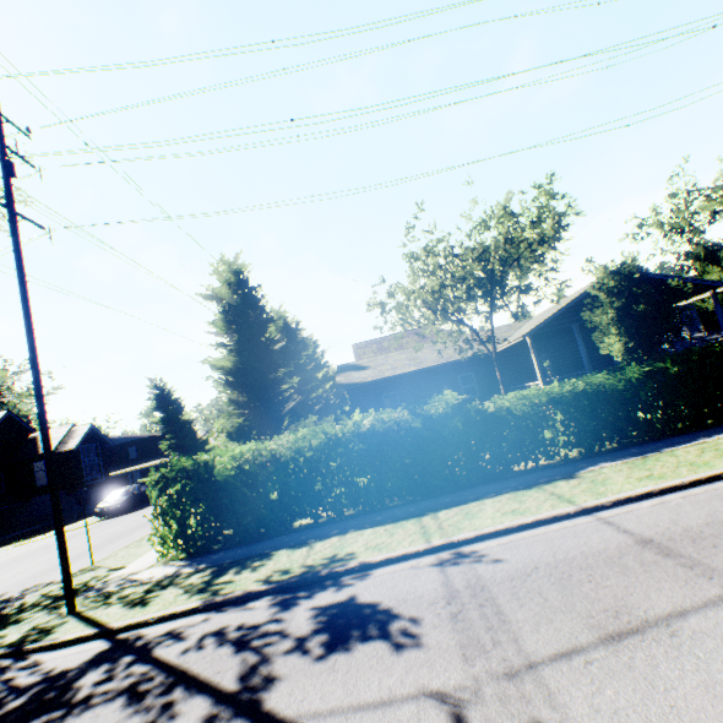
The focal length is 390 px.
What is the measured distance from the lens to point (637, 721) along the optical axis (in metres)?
2.66

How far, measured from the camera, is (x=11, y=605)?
33.1 ft

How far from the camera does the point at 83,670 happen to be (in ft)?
18.2

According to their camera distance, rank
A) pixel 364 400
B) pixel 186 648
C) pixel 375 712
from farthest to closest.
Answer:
pixel 364 400
pixel 186 648
pixel 375 712

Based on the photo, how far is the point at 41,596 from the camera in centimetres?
987

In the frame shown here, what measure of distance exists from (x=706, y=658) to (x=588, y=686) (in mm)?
963

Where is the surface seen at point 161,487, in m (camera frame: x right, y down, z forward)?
(-5.18, 3.28, 10.19)

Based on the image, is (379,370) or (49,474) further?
(379,370)

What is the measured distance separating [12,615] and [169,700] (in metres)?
7.42

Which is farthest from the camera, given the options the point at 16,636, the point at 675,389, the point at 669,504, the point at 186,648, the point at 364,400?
the point at 364,400

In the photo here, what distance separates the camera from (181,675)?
4.76m

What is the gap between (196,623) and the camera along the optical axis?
621cm

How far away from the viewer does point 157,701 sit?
436cm

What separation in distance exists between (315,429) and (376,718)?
24.1 ft

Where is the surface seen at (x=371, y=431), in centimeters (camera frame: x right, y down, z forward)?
(28, 188, 1028)

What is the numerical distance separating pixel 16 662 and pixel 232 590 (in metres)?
3.48

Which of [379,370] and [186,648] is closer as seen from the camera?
[186,648]

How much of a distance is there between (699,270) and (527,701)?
120ft

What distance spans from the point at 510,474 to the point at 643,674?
7.82m

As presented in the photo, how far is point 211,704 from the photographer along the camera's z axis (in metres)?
4.07

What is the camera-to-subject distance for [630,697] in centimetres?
285

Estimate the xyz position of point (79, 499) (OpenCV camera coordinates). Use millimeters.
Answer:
(-8811, 4337, 12353)

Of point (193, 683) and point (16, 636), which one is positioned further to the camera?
point (16, 636)
